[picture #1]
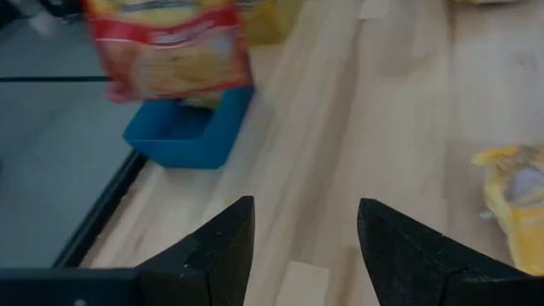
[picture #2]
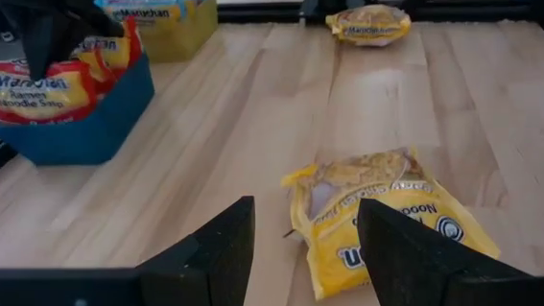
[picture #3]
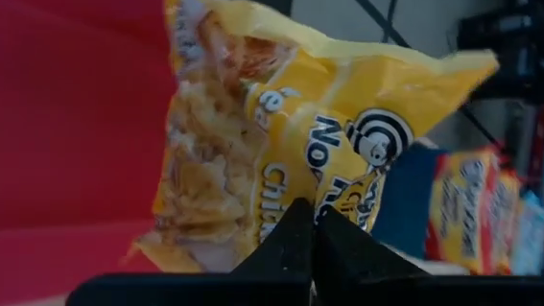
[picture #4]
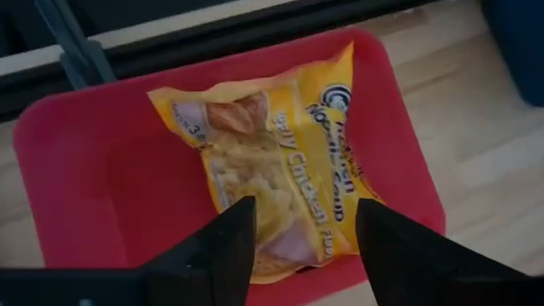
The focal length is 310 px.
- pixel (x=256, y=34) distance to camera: 21.6 centimeters.
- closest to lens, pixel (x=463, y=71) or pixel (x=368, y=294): Pixel (x=368, y=294).
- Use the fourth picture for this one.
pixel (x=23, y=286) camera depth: 3.4 centimeters.
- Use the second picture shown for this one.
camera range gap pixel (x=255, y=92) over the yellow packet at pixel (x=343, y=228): 23.3 centimeters.
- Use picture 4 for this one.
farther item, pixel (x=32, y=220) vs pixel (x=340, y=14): Pixel (x=340, y=14).
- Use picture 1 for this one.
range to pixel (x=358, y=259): 27.9 centimeters.
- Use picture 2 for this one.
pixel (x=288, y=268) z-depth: 25.4 centimeters.
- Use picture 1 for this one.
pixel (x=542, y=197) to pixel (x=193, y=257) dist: 27.5 centimeters.
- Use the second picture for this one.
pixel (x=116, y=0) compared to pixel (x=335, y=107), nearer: Pixel (x=335, y=107).
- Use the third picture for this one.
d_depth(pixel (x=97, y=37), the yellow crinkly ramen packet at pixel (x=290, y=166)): 6.4 centimeters.
